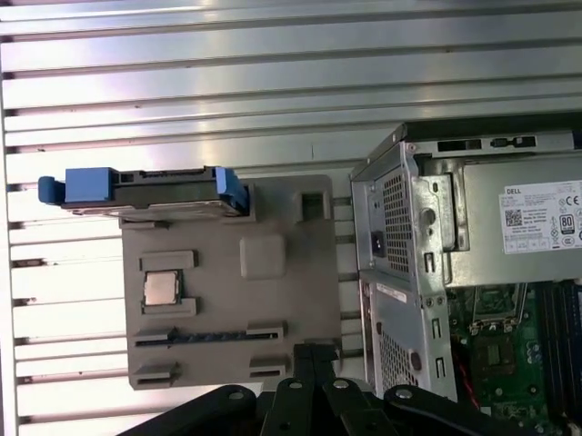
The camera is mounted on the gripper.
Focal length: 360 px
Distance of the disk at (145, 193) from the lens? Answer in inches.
8.7
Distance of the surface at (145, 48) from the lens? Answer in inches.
15.1
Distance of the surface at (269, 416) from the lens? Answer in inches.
3.7
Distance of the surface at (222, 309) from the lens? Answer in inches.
14.3
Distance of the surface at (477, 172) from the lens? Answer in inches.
8.7
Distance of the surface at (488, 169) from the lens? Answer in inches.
8.8
